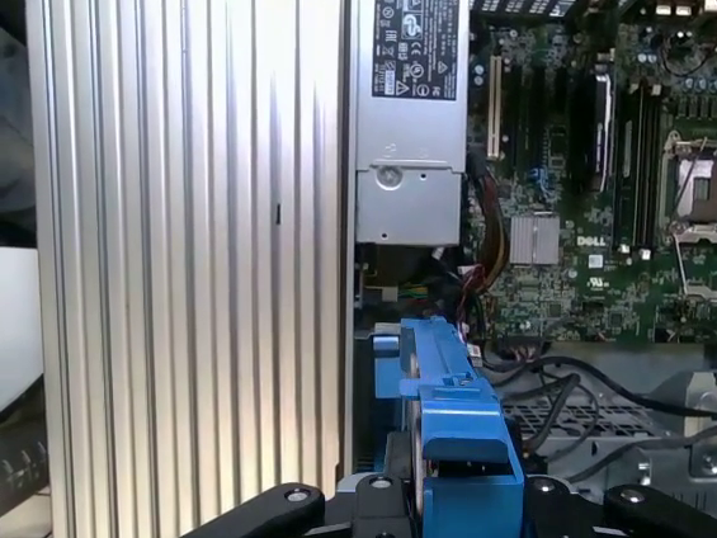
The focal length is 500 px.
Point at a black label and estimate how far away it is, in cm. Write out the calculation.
Pixel: (415, 50)
Edges: (375, 42), (457, 45)
Apparent size = √((457 - 375)² + (45 - 42)²) = 82 px
Physical size ≈ 5.0 cm
Depth = focal length · physical size / apparent size = 500 · 5.0 / 82 = 30.5 cm
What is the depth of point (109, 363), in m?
0.494
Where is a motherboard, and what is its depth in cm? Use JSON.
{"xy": [641, 178], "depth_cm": 45.6}
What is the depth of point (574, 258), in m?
0.465
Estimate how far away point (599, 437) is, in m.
0.397
